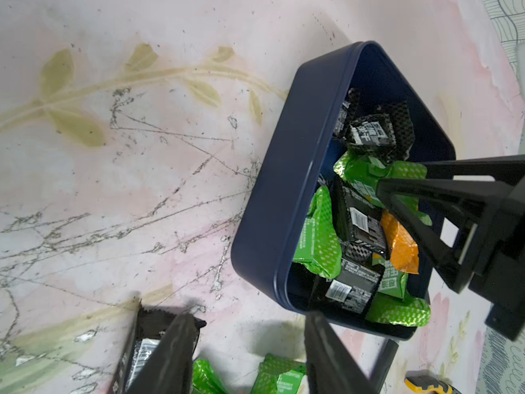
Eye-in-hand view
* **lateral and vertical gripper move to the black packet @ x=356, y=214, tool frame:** 9cm to the right, 5cm down
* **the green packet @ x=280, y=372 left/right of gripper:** right
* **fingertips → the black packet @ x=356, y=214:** 17cm
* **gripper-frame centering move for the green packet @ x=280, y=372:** 3cm to the right, 14cm down
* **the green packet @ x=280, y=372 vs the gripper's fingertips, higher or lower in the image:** lower
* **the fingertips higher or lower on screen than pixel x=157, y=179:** lower
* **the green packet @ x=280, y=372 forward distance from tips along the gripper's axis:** 6cm
